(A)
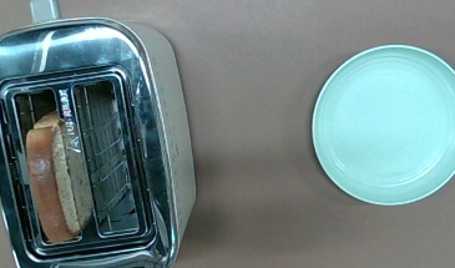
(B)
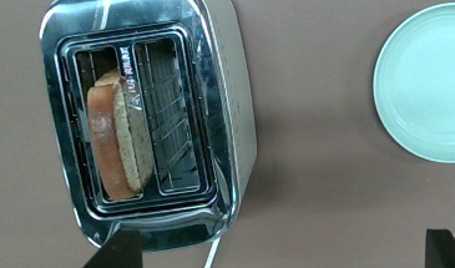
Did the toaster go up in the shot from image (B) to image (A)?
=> no
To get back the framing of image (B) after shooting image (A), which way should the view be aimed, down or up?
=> down
